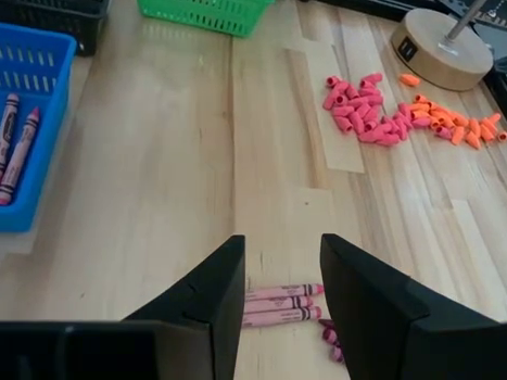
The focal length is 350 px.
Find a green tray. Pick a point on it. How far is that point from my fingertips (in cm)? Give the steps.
Where the fingertips would meet: at (289, 246), depth: about 10.9 cm
Green tray: at (218, 10), depth: about 39.2 cm
Forward = object depth - fingertip depth = 39.2 - 10.9 = 28.3 cm
Right of the fingertips: about -5.1 cm
Down from the fingertips: about -21.6 cm
Straight-line distance = sqrt(forward^2 + right^2 + down^2) = sqrt(28.3^2 + (-5.1)^2 + (-21.6)^2) = 36.0 cm
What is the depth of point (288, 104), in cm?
37.6
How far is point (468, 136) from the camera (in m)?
0.427
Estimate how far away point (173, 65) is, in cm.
36.0
